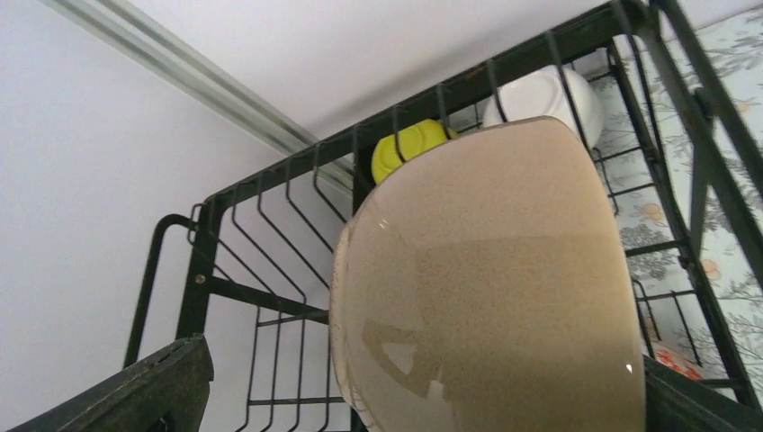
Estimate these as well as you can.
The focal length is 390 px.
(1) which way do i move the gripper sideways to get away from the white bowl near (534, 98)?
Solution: left
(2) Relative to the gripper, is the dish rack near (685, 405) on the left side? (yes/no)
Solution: no
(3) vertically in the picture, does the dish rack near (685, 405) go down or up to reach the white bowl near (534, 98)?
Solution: up
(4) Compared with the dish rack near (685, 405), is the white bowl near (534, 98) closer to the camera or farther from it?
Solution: farther
